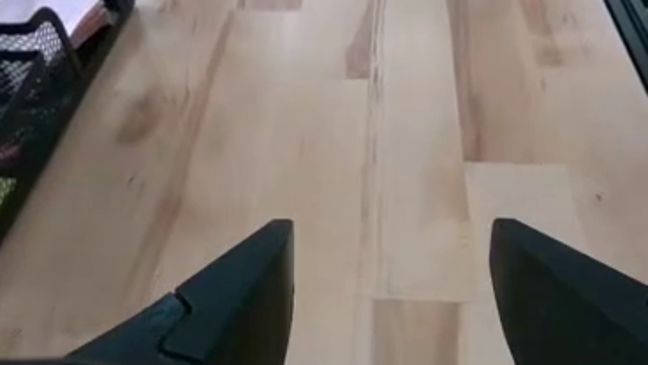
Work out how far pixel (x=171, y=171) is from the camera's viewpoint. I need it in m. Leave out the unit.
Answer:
0.261
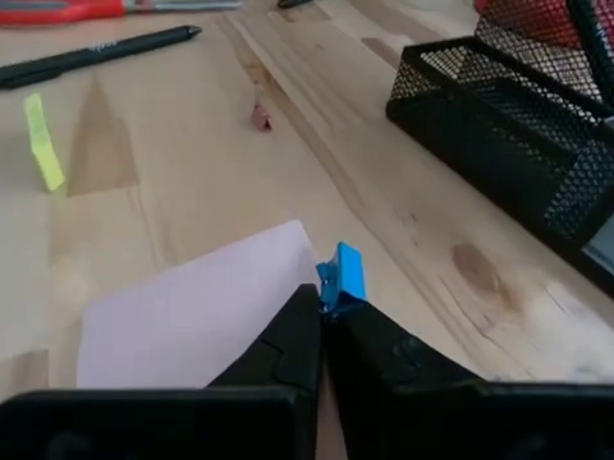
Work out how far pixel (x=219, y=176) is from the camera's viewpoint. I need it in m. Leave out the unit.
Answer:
0.190
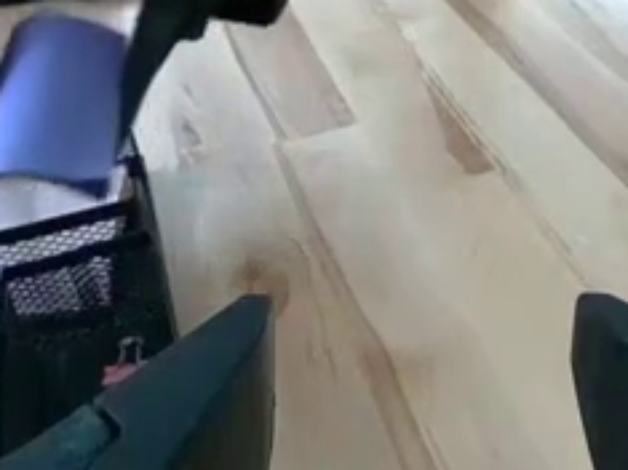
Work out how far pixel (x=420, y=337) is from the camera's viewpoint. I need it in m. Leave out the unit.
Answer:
0.307
